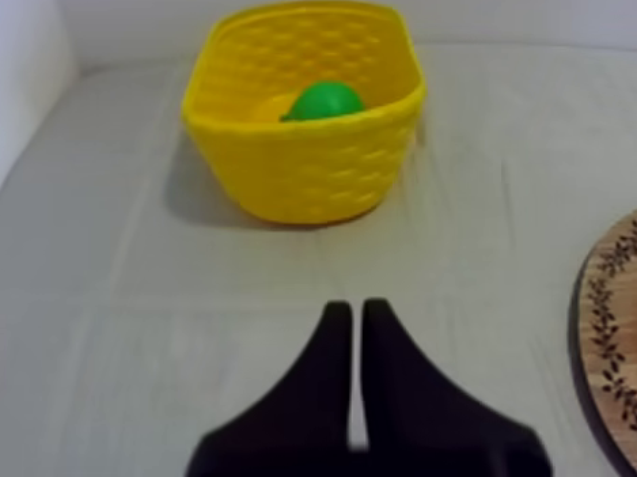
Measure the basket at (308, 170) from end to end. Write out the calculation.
Real size ≈ 18.2 cm
Opposite edges: (182, 112), (419, 112)
Size in pixels = 419 - 182 = 237 px
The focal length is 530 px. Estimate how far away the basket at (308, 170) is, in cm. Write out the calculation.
Depth = focal length × real size / size in pixels = 530 × 18.2 / 237 = 40.7 cm
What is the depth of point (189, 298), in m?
0.420
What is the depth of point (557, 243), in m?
0.430
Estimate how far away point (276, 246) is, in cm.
45.3
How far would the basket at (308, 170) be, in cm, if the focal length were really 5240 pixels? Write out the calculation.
Depth = focal length × real size / size in pixels = 5240 × 18.2 / 237 = 402.4 cm
